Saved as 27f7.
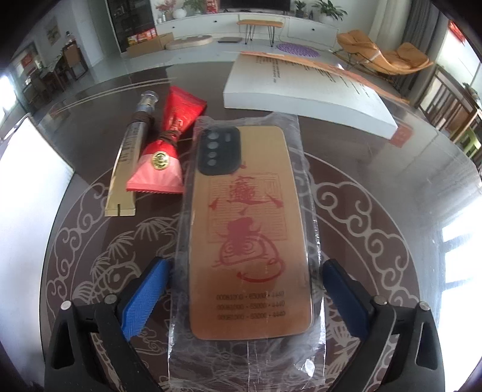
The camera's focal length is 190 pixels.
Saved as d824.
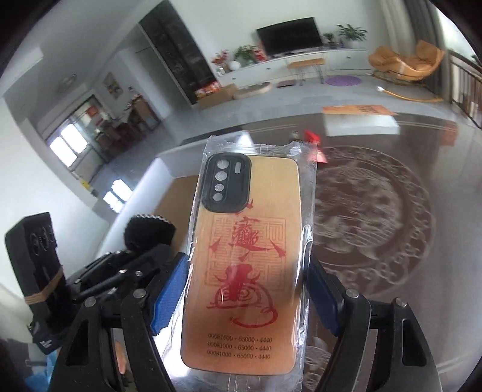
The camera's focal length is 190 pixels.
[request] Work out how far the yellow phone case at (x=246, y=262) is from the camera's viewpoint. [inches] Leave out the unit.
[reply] 3.9
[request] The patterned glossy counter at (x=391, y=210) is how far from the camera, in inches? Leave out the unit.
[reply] 9.6
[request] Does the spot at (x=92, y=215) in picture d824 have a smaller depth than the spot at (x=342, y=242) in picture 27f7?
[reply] Nope.
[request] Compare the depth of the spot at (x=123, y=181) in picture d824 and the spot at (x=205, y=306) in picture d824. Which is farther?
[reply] spot at (x=123, y=181) in picture d824
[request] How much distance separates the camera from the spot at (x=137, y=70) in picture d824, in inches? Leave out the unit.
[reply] 109.0
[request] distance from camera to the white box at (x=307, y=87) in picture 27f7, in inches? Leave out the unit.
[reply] 6.1
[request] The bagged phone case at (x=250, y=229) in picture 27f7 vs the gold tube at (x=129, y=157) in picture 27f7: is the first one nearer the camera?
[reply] Yep.
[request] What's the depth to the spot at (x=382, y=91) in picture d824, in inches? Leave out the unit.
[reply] 44.6
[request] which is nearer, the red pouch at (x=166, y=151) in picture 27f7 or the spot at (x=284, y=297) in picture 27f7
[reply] spot at (x=284, y=297) in picture 27f7
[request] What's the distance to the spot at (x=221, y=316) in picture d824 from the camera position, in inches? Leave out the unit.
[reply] 3.5
